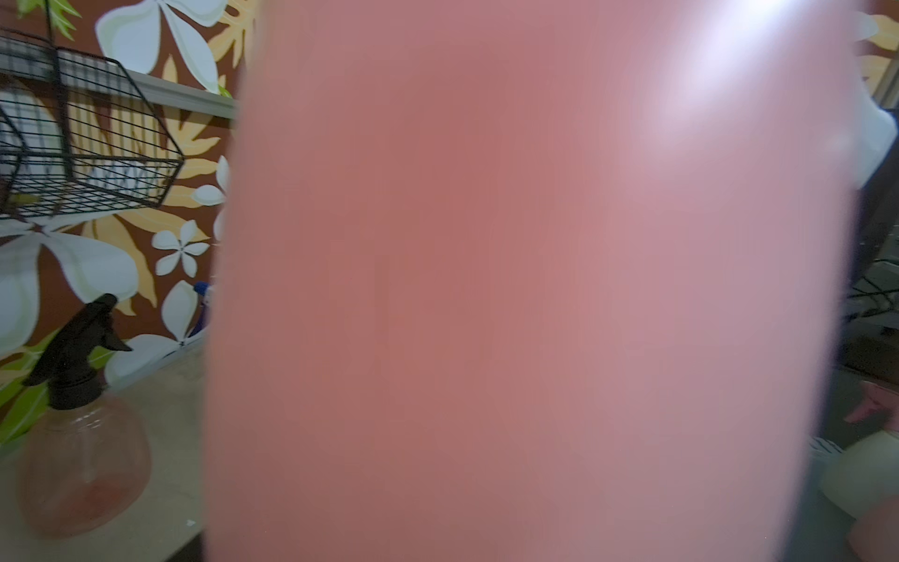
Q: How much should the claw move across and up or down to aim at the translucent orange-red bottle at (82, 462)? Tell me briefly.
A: Go 33.0 centimeters left and 17.9 centimeters down.
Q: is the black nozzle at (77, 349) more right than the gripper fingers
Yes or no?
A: No
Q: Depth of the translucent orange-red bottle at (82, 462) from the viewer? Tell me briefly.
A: 28.3 centimeters or so.
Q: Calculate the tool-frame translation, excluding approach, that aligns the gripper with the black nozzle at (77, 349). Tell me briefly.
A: The gripper should go 32.4 centimeters left and 8.8 centimeters down.
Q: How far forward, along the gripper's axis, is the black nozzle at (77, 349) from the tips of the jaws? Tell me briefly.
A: About 15.7 centimeters.
